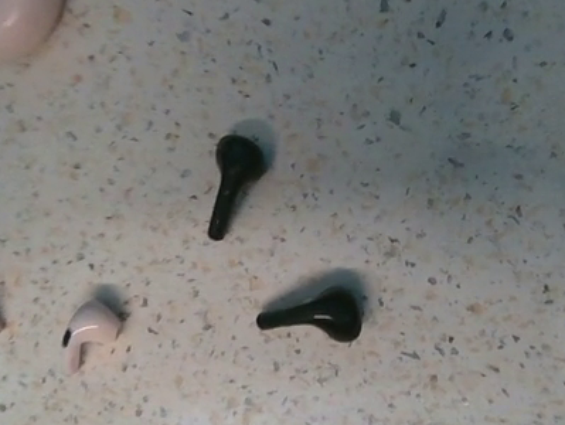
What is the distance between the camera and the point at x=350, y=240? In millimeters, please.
165 millimeters.
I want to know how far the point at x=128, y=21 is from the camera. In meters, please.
0.186 meters.
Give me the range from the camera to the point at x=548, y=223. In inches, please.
5.9 inches.
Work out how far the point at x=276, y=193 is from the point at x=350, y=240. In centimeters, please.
2.7 centimeters.
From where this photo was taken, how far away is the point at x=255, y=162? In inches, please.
6.5 inches.
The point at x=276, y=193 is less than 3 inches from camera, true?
Nope.
